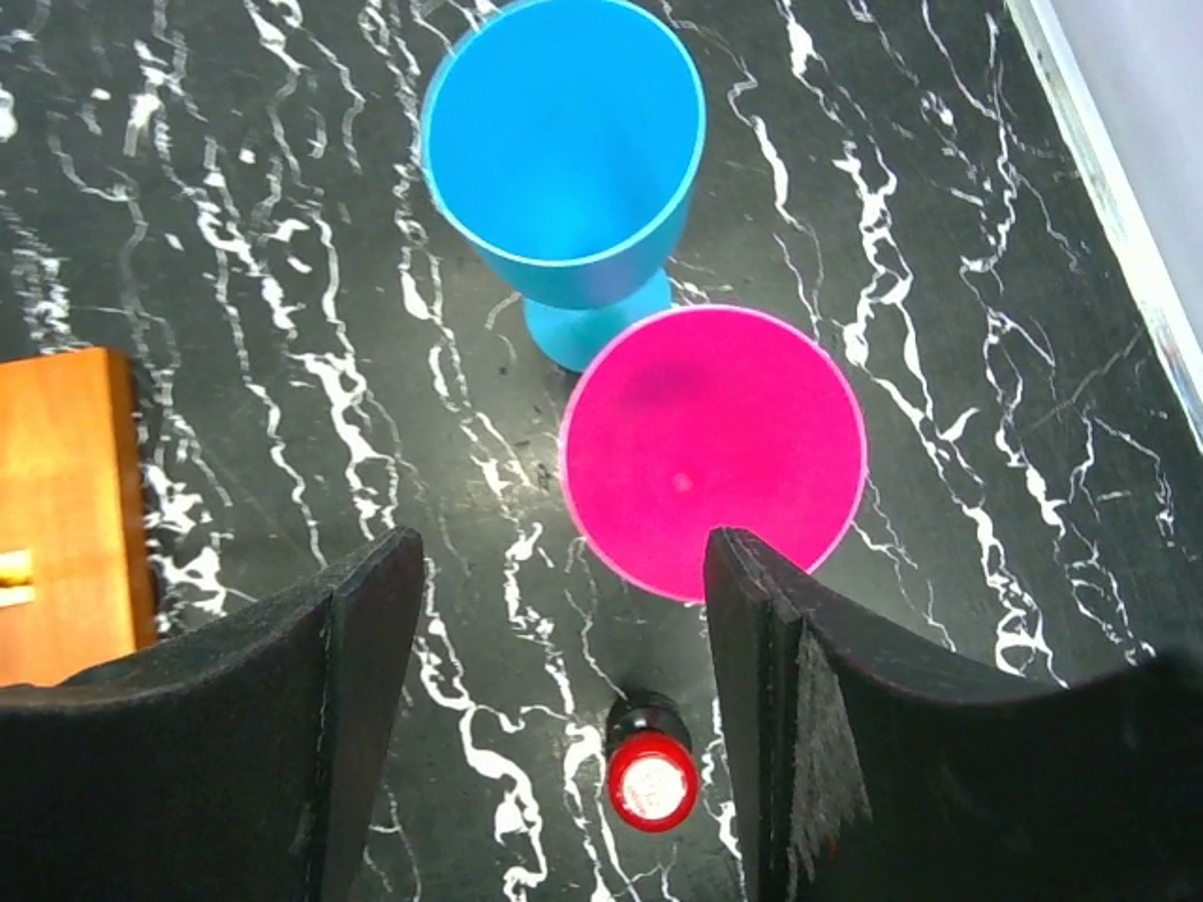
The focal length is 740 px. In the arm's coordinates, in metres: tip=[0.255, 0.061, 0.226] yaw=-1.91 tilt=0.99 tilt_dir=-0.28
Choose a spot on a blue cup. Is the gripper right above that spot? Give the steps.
Blue cup: at (566, 111)
Going straight down, the gripper lands at: (591, 540)
Error right in the picture ≈ -0.010 m
Error up in the picture ≈ 0.149 m
Picture right, in the arm's axes = (cos(yaw), sin(yaw)) = (cos(-1.91), sin(-1.91)) = (-0.333, -0.943)
Picture up, in the arm's axes = (-sin(yaw), cos(yaw)) = (0.943, -0.333)
Move = error right × picture right + error up × picture up = -0.010 × (-0.333, -0.943) + 0.149 × (0.943, -0.333) = (0.144, -0.040) m
Target = tip + move = (0.255, 0.061) + (0.144, -0.040) = (0.399, 0.021) m
Length of the move = √(0.144² + (-0.040)²) = 0.149 m
Lined up (within 0.02 m)? 0.149 ≥ 0.02, so no
